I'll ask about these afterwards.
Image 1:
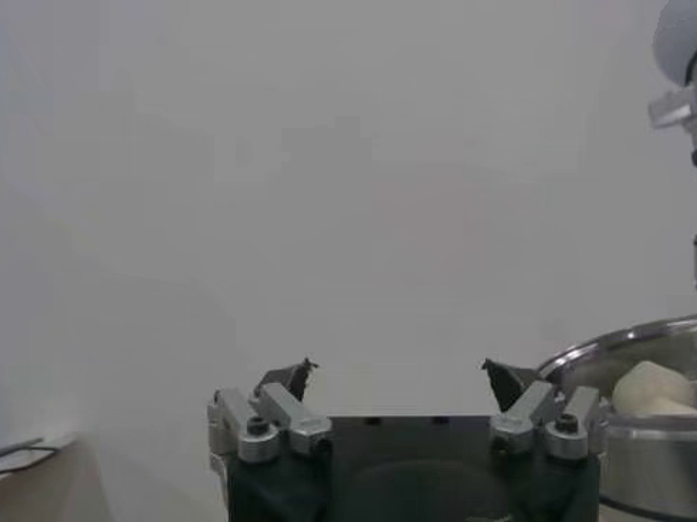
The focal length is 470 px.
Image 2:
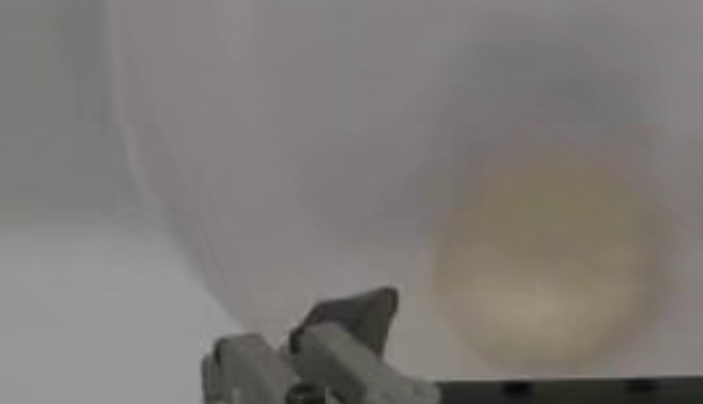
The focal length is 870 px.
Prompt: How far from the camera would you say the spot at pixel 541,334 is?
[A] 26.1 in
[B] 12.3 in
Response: [B]

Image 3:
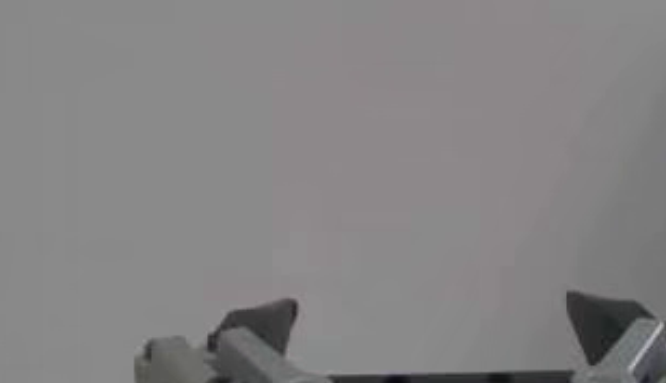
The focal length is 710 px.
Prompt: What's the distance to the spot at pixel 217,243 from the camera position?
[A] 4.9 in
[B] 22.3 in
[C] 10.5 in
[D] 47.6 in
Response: [B]

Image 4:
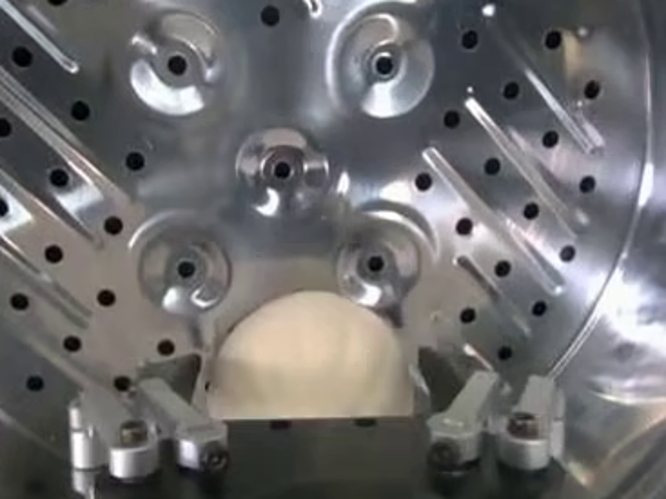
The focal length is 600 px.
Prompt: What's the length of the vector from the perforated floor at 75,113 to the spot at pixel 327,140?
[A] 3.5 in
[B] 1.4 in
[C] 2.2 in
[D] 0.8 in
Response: [A]

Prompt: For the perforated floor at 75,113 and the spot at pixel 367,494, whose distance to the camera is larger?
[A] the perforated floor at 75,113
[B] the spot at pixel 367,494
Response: [A]

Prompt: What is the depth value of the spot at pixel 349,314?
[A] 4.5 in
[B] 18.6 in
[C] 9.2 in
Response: [C]

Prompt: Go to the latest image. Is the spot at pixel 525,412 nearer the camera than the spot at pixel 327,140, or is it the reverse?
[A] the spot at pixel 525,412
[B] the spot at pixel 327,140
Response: [A]

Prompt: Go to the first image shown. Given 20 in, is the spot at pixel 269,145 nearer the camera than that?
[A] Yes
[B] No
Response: [B]

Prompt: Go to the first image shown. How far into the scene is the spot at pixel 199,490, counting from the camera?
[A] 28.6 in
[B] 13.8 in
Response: [A]

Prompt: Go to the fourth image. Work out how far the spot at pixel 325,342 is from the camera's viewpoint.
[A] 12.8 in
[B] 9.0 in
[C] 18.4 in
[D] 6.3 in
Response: [B]

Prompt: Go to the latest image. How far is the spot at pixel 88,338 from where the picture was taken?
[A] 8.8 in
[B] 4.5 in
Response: [A]

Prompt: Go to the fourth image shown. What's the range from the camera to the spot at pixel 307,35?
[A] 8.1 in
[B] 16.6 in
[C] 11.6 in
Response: [A]

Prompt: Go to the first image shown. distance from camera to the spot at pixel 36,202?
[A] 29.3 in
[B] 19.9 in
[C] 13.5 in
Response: [A]

